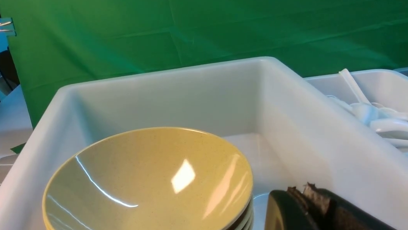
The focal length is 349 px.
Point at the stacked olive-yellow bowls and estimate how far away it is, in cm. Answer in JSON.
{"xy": [147, 189], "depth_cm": 42.2}
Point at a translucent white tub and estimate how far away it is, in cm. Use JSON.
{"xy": [163, 75], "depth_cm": 63.8}
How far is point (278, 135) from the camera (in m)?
0.60
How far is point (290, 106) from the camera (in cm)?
53.7
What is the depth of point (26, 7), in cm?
63.1
